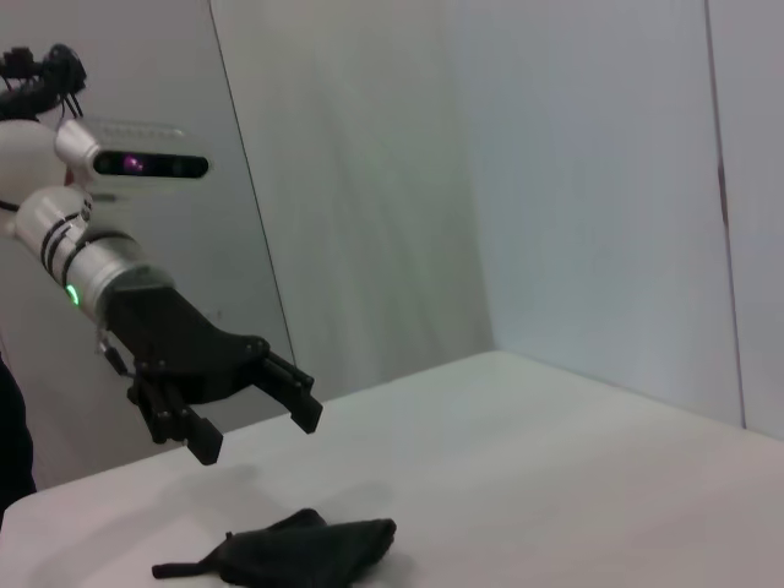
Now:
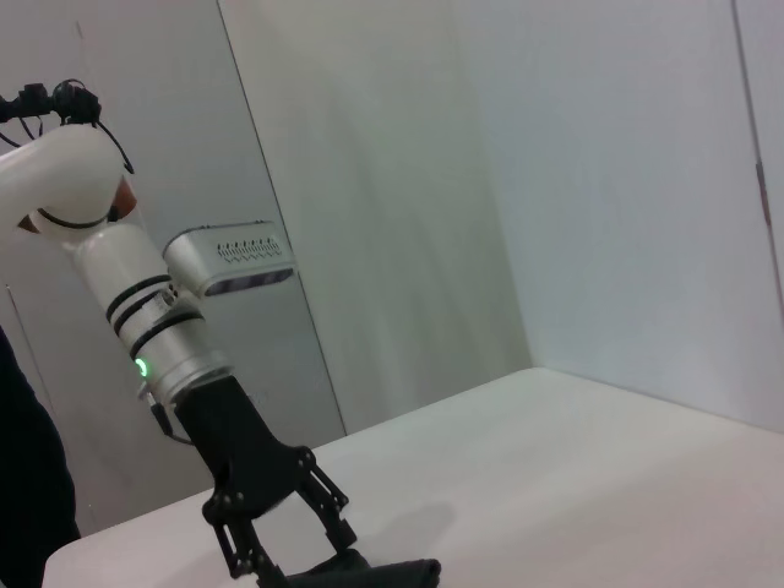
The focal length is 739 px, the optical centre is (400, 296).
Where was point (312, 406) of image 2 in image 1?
hidden
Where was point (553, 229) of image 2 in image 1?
[522, 218]
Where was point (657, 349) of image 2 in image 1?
[613, 339]
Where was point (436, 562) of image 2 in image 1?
[392, 522]
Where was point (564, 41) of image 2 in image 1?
[545, 34]
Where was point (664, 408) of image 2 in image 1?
[615, 395]
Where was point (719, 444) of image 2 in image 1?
[664, 430]
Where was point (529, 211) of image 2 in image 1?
[501, 199]
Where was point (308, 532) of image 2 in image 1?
[266, 493]
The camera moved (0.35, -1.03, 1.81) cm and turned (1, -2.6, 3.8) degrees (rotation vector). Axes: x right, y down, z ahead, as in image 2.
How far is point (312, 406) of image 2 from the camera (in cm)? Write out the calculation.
In image 1: hidden, so can't triangulate
Estimated depth ≈ 205.4 cm
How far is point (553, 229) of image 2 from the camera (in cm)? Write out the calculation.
In image 1: (522, 218)
Lens distortion: small
Corrected for the turn = (522, 218) rotated by (-1, 2.6, -3.8) degrees = (551, 221)
Parallax in y = 221 - 229 = -8 px, too small to triangulate
Estimated depth ≈ 82.0 cm
